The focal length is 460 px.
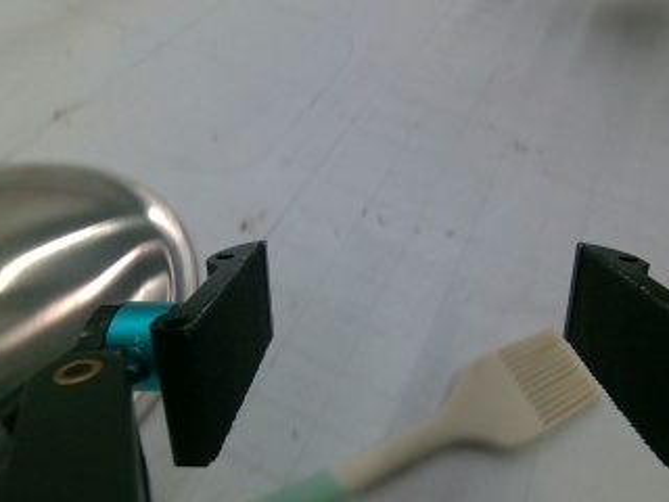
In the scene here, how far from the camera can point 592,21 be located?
309 mm

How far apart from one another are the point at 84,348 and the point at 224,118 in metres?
0.184

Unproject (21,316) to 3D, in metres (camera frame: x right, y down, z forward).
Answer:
(-0.106, 0.023, 0.165)

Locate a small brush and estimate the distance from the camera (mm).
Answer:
(477,415), 153 mm

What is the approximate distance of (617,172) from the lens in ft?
0.737

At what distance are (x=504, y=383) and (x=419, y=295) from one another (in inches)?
1.83

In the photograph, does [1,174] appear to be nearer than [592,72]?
Yes

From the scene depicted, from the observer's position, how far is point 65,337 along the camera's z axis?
163 mm

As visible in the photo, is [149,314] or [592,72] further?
[592,72]

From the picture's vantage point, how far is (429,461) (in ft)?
0.481

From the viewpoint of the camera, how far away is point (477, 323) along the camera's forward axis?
0.576 feet

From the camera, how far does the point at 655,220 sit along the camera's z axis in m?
0.206

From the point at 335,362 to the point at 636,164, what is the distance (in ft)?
0.635

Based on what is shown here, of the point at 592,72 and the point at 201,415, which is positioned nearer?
the point at 201,415

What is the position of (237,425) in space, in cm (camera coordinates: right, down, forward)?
(-3.2, 5.8, 15.4)

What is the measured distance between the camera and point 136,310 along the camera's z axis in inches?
3.24

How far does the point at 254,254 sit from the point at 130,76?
8.26 inches

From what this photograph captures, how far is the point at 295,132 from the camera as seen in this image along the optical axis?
0.235 metres
